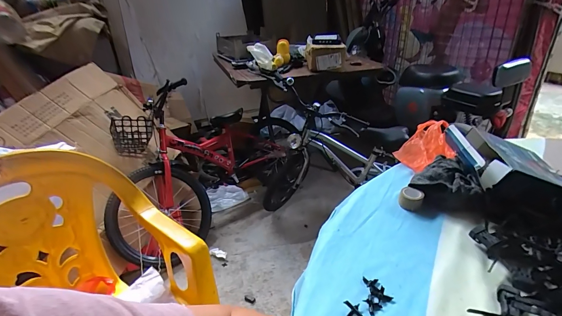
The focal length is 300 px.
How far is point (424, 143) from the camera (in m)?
0.61
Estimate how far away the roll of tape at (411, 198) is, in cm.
50.2
